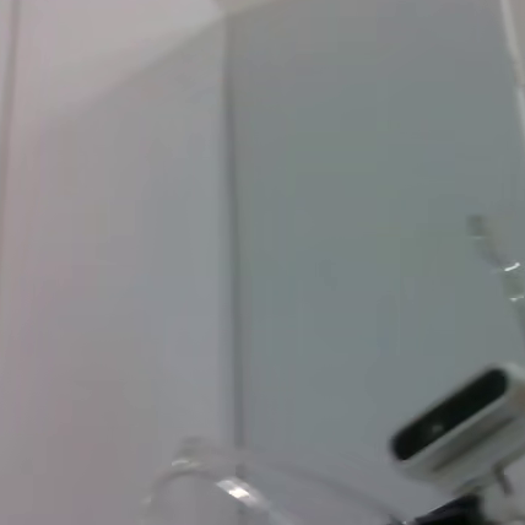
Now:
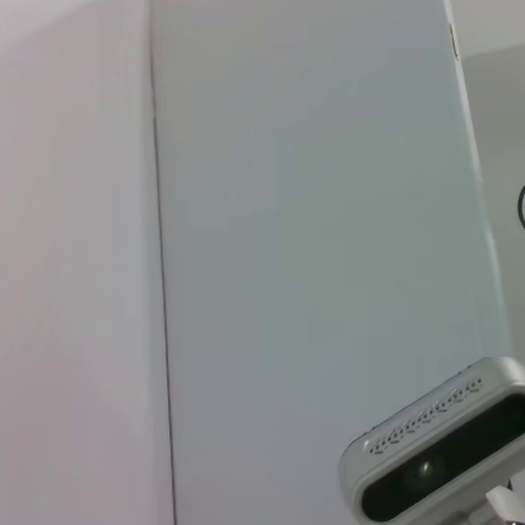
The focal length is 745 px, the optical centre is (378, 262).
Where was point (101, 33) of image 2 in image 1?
[182, 74]
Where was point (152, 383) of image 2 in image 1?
[227, 403]
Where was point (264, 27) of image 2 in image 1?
[332, 63]
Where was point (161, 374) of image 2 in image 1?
[234, 395]
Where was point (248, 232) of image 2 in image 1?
[317, 259]
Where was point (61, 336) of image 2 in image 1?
[145, 357]
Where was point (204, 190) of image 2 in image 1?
[275, 219]
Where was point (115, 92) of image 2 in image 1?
[195, 128]
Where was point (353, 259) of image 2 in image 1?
[418, 285]
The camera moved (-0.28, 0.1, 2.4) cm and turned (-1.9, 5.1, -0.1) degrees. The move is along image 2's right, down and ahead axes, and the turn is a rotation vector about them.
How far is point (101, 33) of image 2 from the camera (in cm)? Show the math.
Match in image 1: (182, 74)
Lens distortion: small
Without the rotation = (182, 74) rotated by (1.9, -5.1, 0.1) degrees = (107, 41)
Disparity in y = 41 - 33 = 8 px, too small to triangulate
Estimated depth ~ 85.4 cm
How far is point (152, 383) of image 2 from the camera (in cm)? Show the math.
Match in image 1: (227, 403)
Lens distortion: small
Without the rotation = (227, 403) rotated by (1.9, -5.1, 0.1) degrees = (157, 380)
Disparity in x = 157 - 152 = 5 px, too small to triangulate
Estimated depth ~ 81.5 cm
